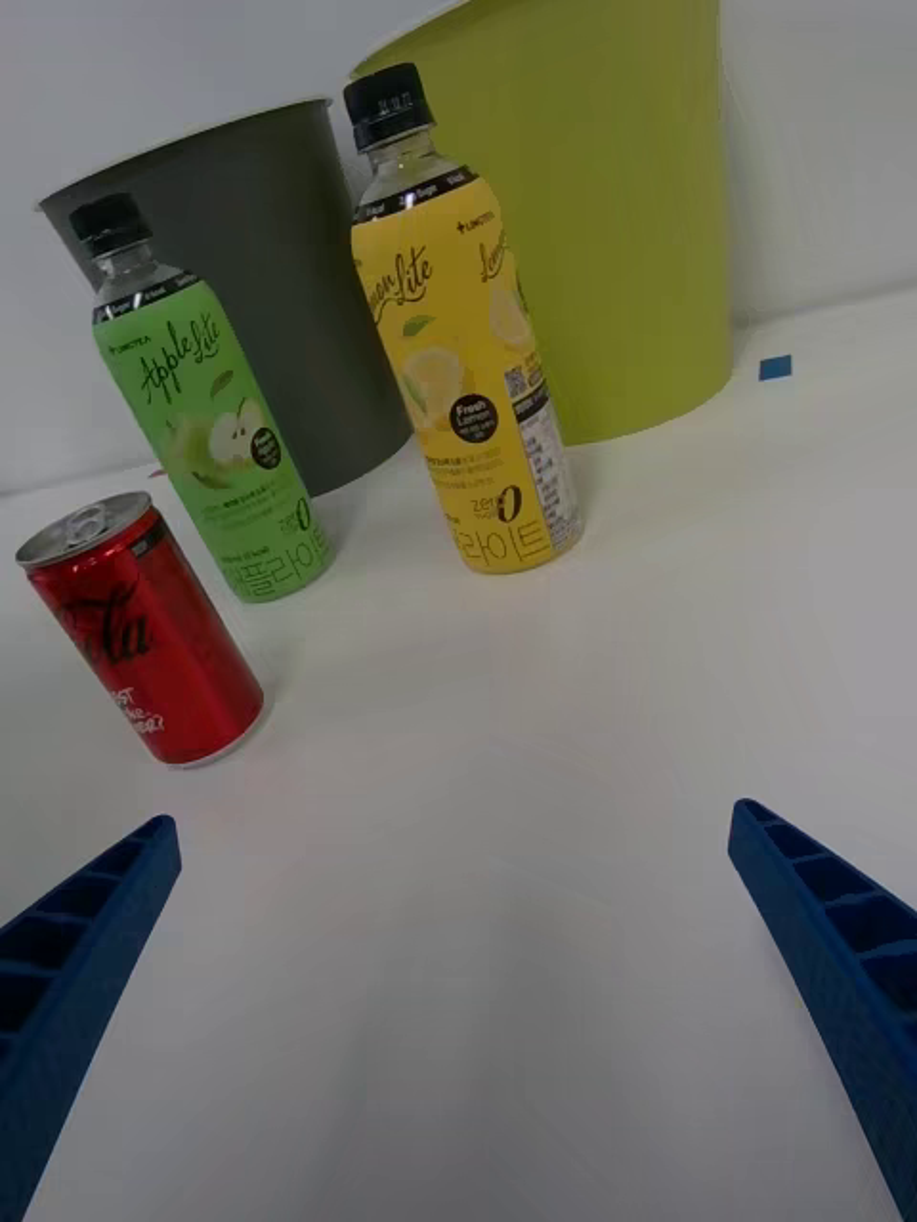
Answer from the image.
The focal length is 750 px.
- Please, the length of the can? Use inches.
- approx. 4.4 in
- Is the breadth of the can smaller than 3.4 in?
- yes
